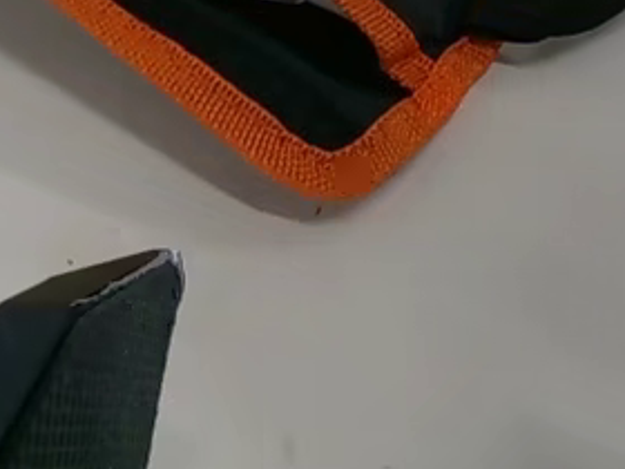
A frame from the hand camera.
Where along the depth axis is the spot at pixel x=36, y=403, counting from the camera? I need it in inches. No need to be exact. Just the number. 3
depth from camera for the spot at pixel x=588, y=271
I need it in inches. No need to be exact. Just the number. 6
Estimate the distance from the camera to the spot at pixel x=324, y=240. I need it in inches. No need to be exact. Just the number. 7
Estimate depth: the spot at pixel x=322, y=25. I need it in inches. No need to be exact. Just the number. 7
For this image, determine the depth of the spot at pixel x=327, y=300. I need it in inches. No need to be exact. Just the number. 6
